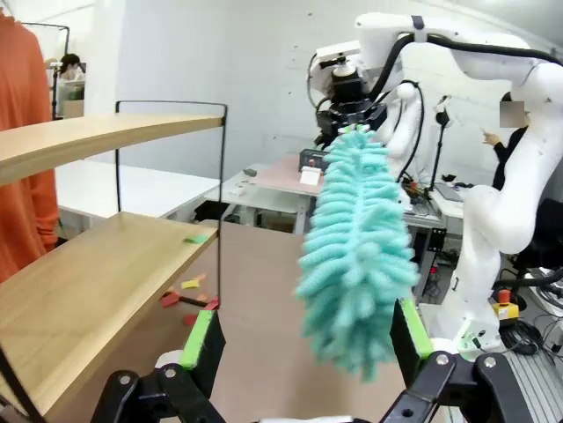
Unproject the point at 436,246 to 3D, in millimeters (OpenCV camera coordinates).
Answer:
(918, 179, 1745)

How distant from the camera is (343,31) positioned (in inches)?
114.18

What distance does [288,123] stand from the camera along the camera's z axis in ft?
10.893

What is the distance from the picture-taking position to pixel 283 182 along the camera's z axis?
1832 mm

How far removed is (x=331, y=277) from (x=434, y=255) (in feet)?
6.034

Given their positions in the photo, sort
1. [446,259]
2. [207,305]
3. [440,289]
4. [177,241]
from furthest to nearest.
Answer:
1. [446,259]
2. [440,289]
3. [207,305]
4. [177,241]

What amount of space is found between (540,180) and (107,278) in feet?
2.564

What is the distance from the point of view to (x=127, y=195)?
110.1 centimetres

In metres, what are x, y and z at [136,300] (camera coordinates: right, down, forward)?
(-0.156, 0.091, 0.310)

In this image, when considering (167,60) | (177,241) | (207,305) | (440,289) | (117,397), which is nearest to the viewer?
(117,397)

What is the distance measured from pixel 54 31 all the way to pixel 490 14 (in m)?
5.414

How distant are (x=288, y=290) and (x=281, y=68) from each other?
3021 millimetres

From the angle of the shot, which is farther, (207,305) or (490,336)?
(490,336)

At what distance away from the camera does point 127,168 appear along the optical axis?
57.87 inches

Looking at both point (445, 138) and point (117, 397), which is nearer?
point (117, 397)

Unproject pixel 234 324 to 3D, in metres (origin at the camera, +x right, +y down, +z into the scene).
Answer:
(-0.084, 0.189, 0.532)

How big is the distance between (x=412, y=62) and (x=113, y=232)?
131.12 inches

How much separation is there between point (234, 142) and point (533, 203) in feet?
10.624

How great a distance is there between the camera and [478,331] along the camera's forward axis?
65.7cm

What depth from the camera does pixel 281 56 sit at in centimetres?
309.7

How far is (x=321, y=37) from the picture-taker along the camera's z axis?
2.964 metres

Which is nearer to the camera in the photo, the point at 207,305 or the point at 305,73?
the point at 207,305

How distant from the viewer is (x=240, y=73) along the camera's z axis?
3214mm
